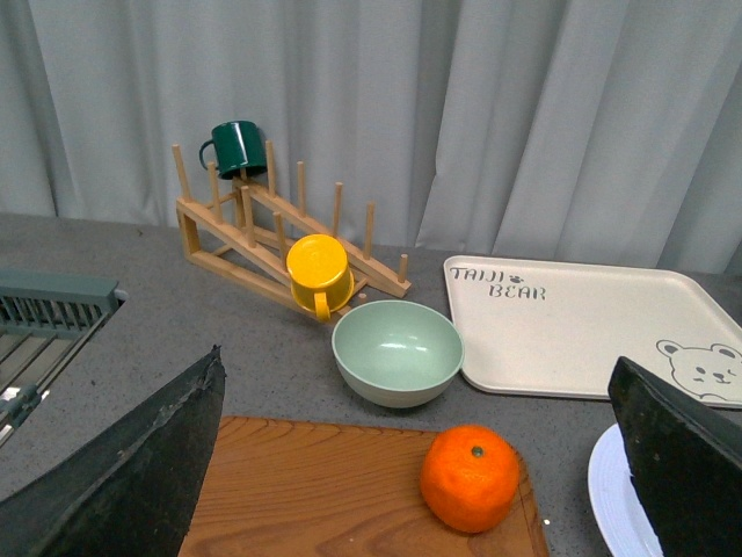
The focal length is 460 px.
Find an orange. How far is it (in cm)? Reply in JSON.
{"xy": [470, 477], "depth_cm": 32.9}
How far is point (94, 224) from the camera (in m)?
0.77
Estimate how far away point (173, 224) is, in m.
0.77
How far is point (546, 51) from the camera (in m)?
0.60
